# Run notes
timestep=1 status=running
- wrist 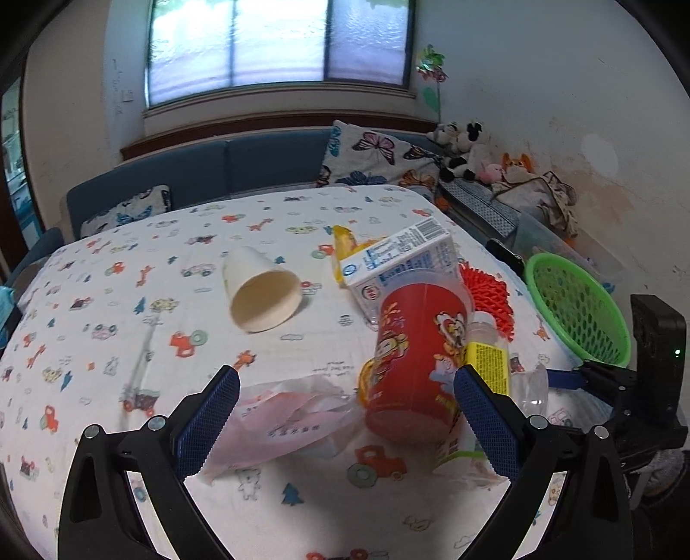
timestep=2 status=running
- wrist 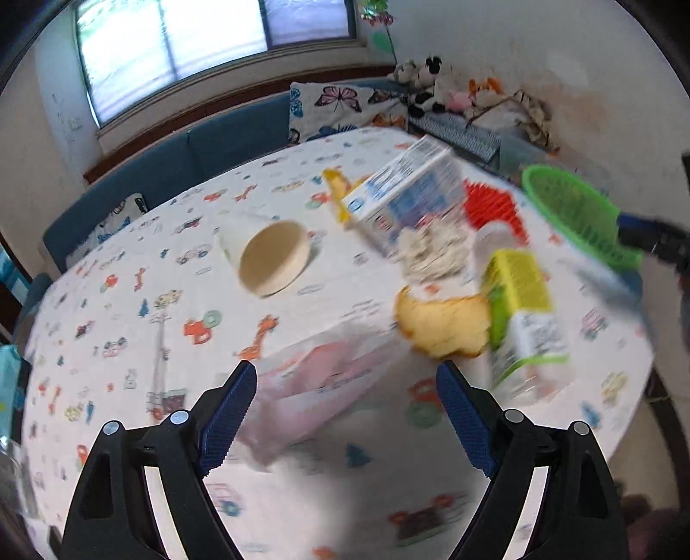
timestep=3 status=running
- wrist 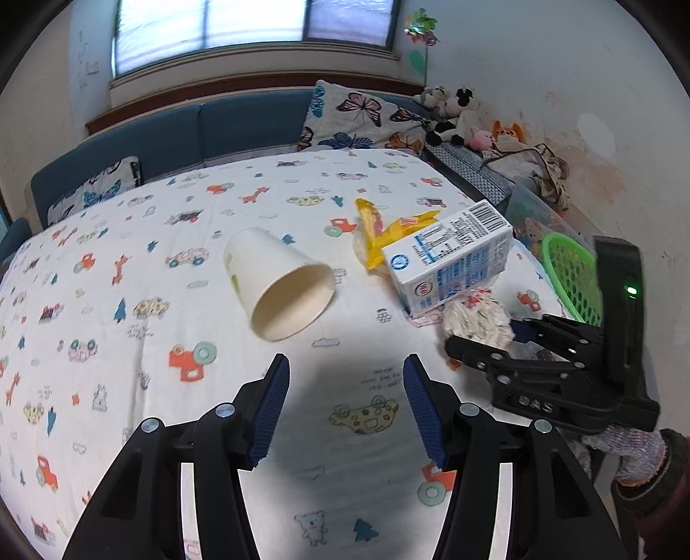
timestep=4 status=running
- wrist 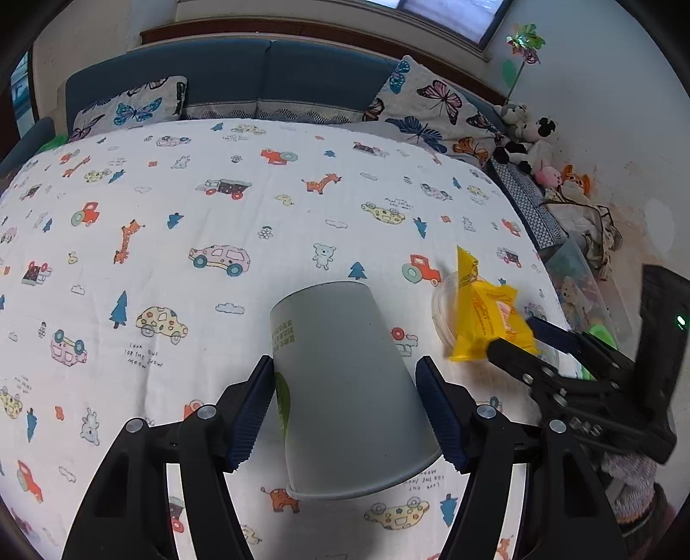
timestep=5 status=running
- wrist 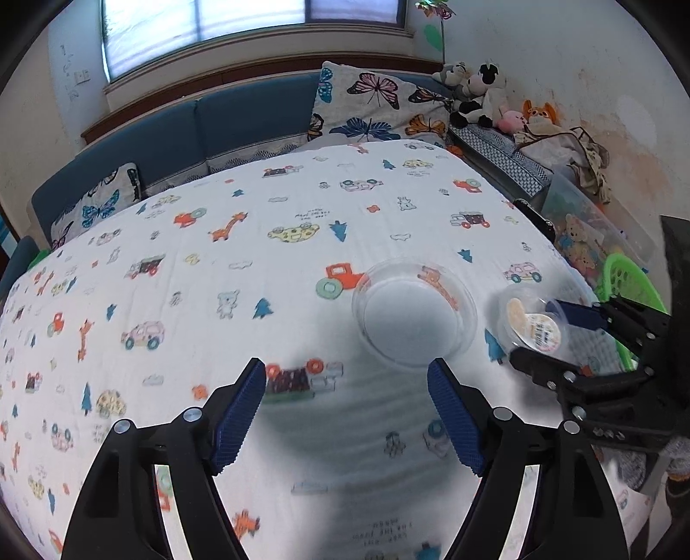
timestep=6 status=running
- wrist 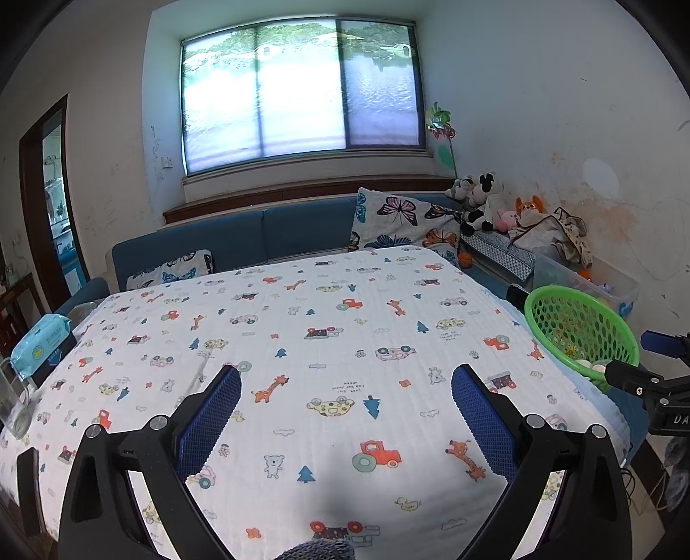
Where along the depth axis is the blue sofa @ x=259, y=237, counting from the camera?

Seen from the camera, the blue sofa @ x=259, y=237 lies at a depth of 133.3 centimetres.

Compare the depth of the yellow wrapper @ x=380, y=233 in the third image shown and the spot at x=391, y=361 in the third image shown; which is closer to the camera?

Between the yellow wrapper @ x=380, y=233 in the third image shown and the spot at x=391, y=361 in the third image shown, the one that comes first in depth is the spot at x=391, y=361 in the third image shown.

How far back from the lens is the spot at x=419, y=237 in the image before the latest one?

The spot at x=419, y=237 in the image before the latest one is at a depth of 25.4 centimetres.

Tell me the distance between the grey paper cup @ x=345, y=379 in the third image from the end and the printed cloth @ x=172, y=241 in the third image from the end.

Going straight from the grey paper cup @ x=345, y=379 in the third image from the end to the printed cloth @ x=172, y=241 in the third image from the end covers 19.8 centimetres.

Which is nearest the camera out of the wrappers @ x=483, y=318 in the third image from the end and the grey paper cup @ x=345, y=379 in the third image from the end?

Of the wrappers @ x=483, y=318 in the third image from the end and the grey paper cup @ x=345, y=379 in the third image from the end, nearest the camera position is the grey paper cup.

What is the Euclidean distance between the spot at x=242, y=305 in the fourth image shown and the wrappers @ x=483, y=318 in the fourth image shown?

As the crow flies, the spot at x=242, y=305 in the fourth image shown to the wrappers @ x=483, y=318 in the fourth image shown is 18.5 centimetres.

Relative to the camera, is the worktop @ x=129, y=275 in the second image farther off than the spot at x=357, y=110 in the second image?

No.

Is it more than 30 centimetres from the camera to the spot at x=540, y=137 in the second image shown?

Yes.

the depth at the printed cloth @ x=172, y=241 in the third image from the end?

The z-distance from the camera to the printed cloth @ x=172, y=241 in the third image from the end is 19.5 centimetres.

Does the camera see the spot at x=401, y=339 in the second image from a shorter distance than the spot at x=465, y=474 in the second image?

No.

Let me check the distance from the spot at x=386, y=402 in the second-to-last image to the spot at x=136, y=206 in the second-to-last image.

The real-world distance between the spot at x=386, y=402 in the second-to-last image and the spot at x=136, y=206 in the second-to-last image is approximately 43.3 centimetres.

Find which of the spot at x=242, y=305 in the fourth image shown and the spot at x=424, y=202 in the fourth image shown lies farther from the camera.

Out of the spot at x=242, y=305 in the fourth image shown and the spot at x=424, y=202 in the fourth image shown, the one further from the camera is the spot at x=424, y=202 in the fourth image shown.

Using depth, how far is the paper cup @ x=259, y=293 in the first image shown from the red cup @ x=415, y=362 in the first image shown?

The vector from the paper cup @ x=259, y=293 in the first image shown to the red cup @ x=415, y=362 in the first image shown has a length of 15.7 centimetres.

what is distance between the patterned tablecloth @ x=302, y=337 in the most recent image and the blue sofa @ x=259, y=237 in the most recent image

The vector from the patterned tablecloth @ x=302, y=337 in the most recent image to the blue sofa @ x=259, y=237 in the most recent image has a length of 107.9 centimetres.

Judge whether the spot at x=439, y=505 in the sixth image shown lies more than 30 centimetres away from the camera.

No.

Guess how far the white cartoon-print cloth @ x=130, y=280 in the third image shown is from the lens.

The distance from the camera to the white cartoon-print cloth @ x=130, y=280 in the third image shown comes out to 23.1 centimetres.

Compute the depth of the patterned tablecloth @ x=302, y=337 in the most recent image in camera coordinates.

The camera sees the patterned tablecloth @ x=302, y=337 in the most recent image at a depth of 39.2 centimetres.

